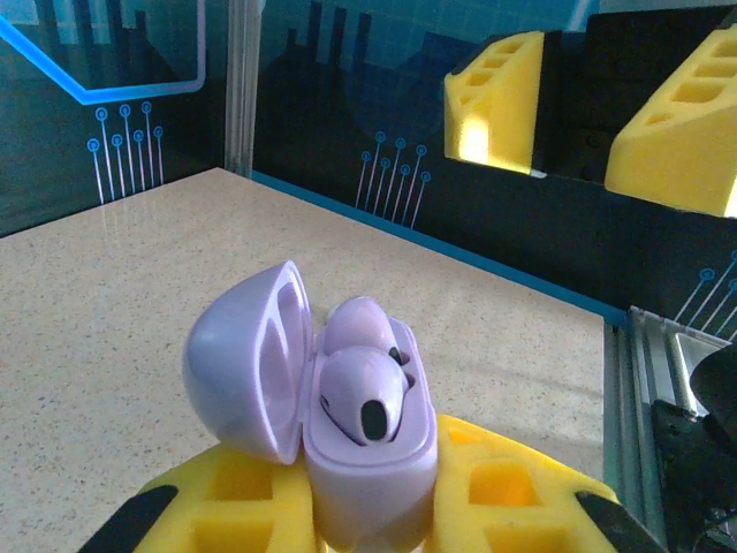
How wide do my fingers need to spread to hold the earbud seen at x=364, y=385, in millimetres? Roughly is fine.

13 millimetres.

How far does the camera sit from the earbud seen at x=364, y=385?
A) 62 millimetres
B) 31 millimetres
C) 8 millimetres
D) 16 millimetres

A

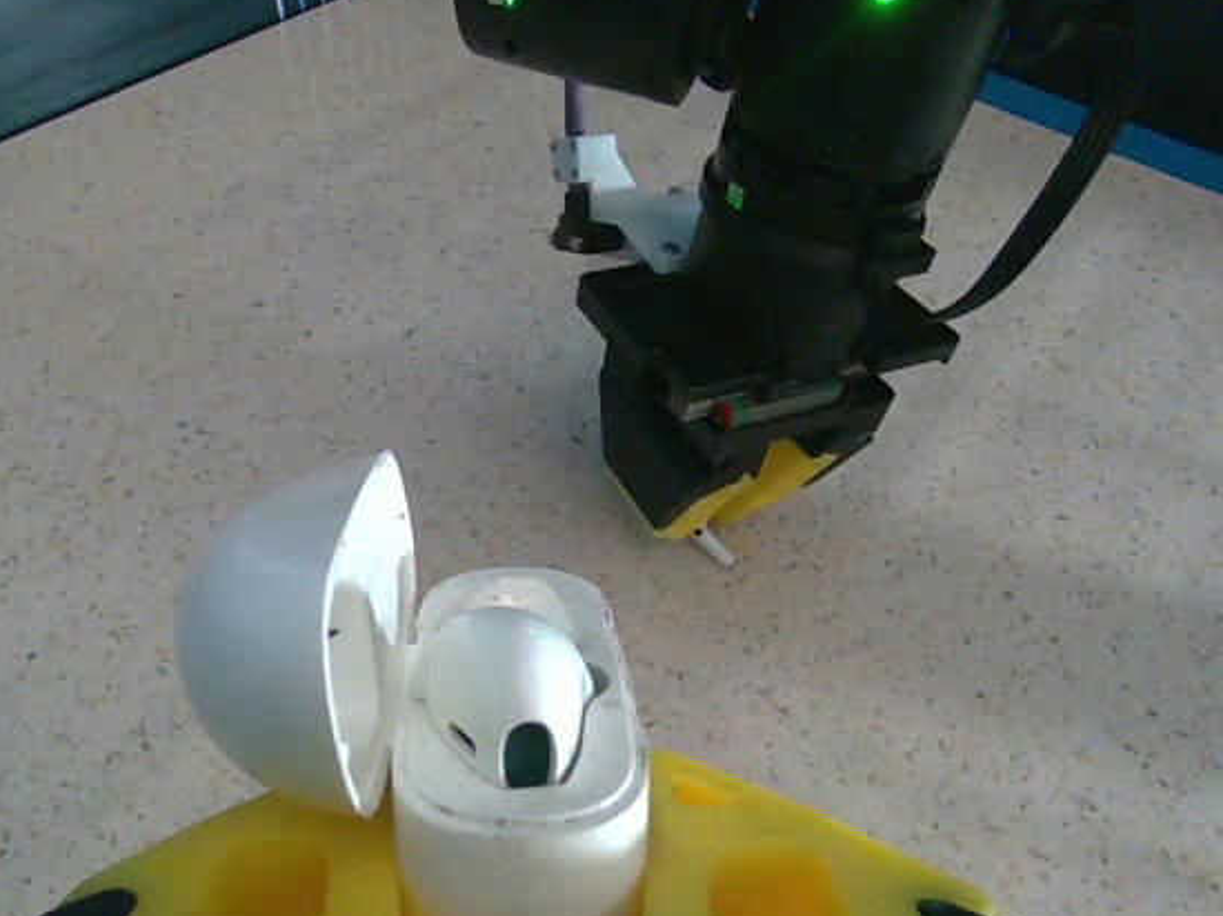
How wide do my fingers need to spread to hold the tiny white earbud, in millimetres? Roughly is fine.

14 millimetres.

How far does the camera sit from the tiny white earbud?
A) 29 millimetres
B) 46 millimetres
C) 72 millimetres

C

